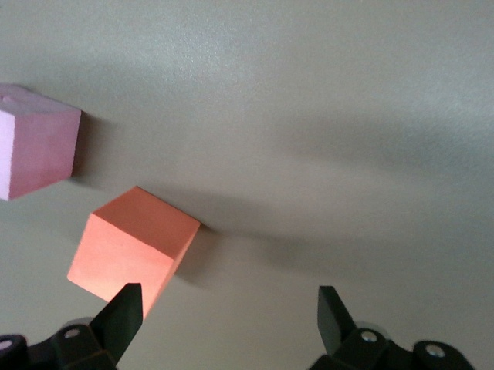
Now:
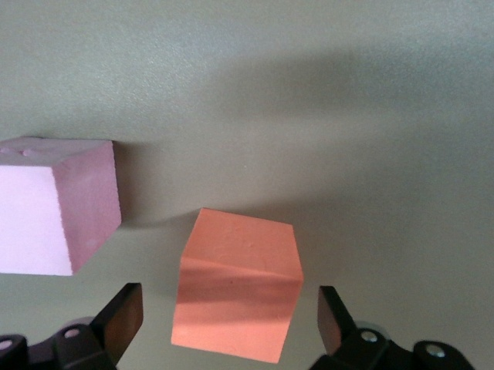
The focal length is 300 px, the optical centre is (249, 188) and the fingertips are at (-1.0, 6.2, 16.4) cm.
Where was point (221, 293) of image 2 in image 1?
[112, 251]
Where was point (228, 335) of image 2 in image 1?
[109, 285]
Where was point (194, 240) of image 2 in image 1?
[110, 205]
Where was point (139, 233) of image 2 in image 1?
[81, 188]
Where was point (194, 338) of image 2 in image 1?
[85, 279]
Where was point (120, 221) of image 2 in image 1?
[70, 175]
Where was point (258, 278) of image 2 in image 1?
[142, 249]
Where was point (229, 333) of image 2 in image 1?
[111, 284]
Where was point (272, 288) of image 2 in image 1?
[151, 260]
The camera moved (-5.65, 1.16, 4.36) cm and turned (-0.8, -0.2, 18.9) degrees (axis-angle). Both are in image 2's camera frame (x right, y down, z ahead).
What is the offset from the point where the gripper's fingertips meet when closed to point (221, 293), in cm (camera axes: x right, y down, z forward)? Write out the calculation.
In image 1: (112, 251)
Lens distortion: small
With the camera's turn undone = (112, 251) rotated by (0.8, 0.2, -18.9) degrees = (141, 287)
Disparity in x = 141 − 221 = -80 px
Pixels from centre = 141 − 249 = -108 px
Depth = (focal length × move right − pixels from centre × move ahead) ÷ disparity = (300 × (-5.65) − (-108) × 4.36) ÷ (-80) = (-1695 − (-470.88)) ÷ (-80) = -1224.12 ÷ (-80) = 15.3 cm
Right of the camera = (x − centre x) × depth ÷ focal length = (221 − 249) × 15.3 ÷ 300 = -1.4 cm
Down from the camera = (y − centre y) × depth ÷ focal length = (293 − 188) × 15.3 ÷ 300 = 5.4 cm
From the fingertips = (right, down, depth) − fingertips = (-1.4, 5.4, 15.3) − (-1.0, 6.2, 16.4) = (-0.4, -0.8, -1.1) cm
Would the fingertips close on that exact spot? yes
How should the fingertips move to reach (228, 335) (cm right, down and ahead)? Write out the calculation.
In image 1: (109, 285)
Lens distortion: small
With the camera's turn undone = (109, 285) rotated by (0.8, 0.2, -18.9) degrees = (149, 320)
Disparity in x = 149 − 228 = -79 px
Pixels from centre = 149 − 249 = -100 px
Depth = (focal length × move right − pixels from centre × move ahead) ÷ disparity = (300 × (-5.65) − (-100) × 4.36) ÷ (-79) = (-1695 − (-436)) ÷ (-79) = -1259 ÷ (-79) = 15.9 cm
Right of the camera = (x − centre x) × depth ÷ focal length = (228 − 249) × 15.9 ÷ 300 = -1.1 cm
Down from the camera = (y − centre y) × depth ÷ focal length = (335 − 188) × 15.9 ÷ 300 = 7.8 cm
From the fingertips = (right, down, depth) − fingertips = (-1.1, 7.8, 15.9) − (-1.0, 6.2, 16.4) = (-0.1, 1.6, -0.5) cm
Would the fingertips close on that exact spot? maybe
